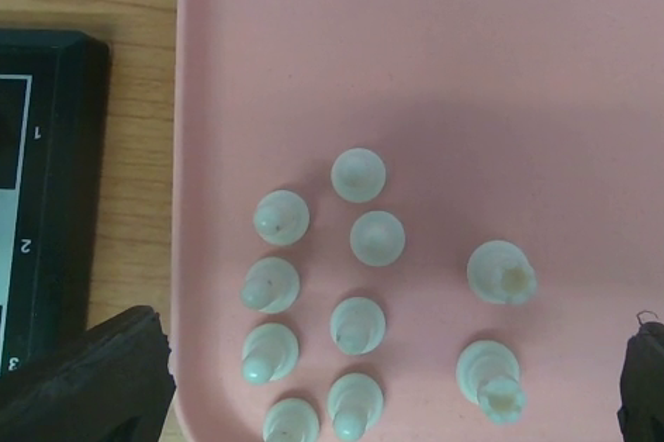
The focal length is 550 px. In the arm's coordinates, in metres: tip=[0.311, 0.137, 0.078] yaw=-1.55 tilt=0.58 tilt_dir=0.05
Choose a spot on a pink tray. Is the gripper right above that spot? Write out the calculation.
Pink tray: at (571, 20)
Spot straight below the gripper: (404, 300)
Offset right in the image ≈ 0.051 m
Offset up in the image ≈ 0.084 m
Image right, in the arm's axes = (cos(yaw), sin(yaw)) = (cos(-1.55), sin(-1.55)) = (0.021, -1.000)
Image up, in the arm's axes = (-sin(yaw), cos(yaw)) = (1.000, 0.021)
Move = offset right × image right + offset up × image up = 0.051 × (0.021, -1.000) + 0.084 × (1.000, 0.021) = (0.085, -0.049) m
Goal = tip + move = (0.311, 0.137) + (0.085, -0.049) = (0.396, 0.088) m
Distance to move = √(0.085² + (-0.049)²) = 0.098 m
Lined up (within 0.02 m)? 0.098 ≥ 0.02, so no
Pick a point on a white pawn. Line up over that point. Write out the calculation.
White pawn: at (282, 218)
Spot straight below the gripper: (404, 300)
Offset right in the image ≈ -0.034 m
Offset up in the image ≈ 0.023 m
Image right, in the arm's axes = (cos(yaw), sin(yaw)) = (cos(-1.55), sin(-1.55)) = (0.021, -1.000)
Image up, in the arm's axes = (-sin(yaw), cos(yaw)) = (1.000, 0.021)
Move = offset right × image right + offset up × image up = -0.034 × (0.021, -1.000) + 0.023 × (1.000, 0.021) = (0.022, 0.034) m
Goal = tip + move = (0.311, 0.137) + (0.022, 0.034) = (0.333, 0.171) m
Distance to move = √(0.022² + 0.034²) = 0.040 m
Lined up before moving (within 0.02 m)? 0.040 ≥ 0.02, so no
